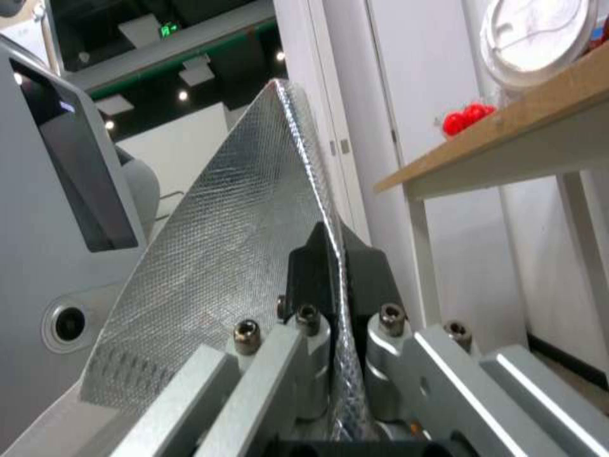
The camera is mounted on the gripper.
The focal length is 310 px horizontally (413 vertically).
Find the real distance, not the image one, between the point at column 143, row 117 and the point at column 574, row 153. [mm] 5316
Find the real distance, not the image one, between the point at column 266, row 284 and the point at column 479, row 275. [mm] 1399
Find the real distance, not the image one, between the point at column 48, row 179 and the point at column 265, row 61. [mm] 4804
Work out how far the point at column 266, row 284 is from the camera's viewpoint. [mm] 160
How far is the point at column 479, row 275 from where the picture was taken in mm? 1323
distance from camera to the point at column 48, row 179 in mm? 257
